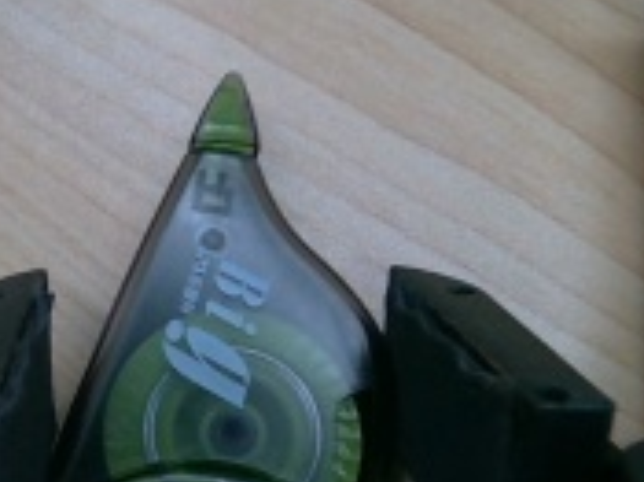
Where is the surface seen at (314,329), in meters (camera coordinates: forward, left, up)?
(0.087, 0.001, -0.009)

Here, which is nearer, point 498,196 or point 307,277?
point 307,277

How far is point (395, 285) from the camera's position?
0.10m

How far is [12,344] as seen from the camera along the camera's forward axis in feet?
0.24

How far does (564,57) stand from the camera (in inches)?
5.67

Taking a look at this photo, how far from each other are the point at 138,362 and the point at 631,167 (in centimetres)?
9.0

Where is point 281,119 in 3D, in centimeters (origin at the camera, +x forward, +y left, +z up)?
(12.9, 0.7, 1.9)

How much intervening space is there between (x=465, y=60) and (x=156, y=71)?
2.00 inches

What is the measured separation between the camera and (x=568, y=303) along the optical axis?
126 millimetres

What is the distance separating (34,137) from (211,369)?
5.8 cm

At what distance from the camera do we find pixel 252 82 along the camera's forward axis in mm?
131

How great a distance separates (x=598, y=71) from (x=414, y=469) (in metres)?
0.08

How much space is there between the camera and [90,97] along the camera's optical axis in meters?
0.12

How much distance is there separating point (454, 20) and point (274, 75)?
0.108 feet

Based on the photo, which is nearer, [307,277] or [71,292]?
[307,277]

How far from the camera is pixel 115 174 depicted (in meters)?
0.12

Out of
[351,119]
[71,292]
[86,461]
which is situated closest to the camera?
[86,461]

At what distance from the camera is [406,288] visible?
3.65 inches

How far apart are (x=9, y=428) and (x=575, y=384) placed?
0.05m

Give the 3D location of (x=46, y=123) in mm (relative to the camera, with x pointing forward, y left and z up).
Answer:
(121, 43, 19)

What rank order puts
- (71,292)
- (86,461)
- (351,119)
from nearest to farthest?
(86,461) < (71,292) < (351,119)

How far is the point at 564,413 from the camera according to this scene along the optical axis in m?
0.07

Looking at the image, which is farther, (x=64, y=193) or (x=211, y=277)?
(x=64, y=193)
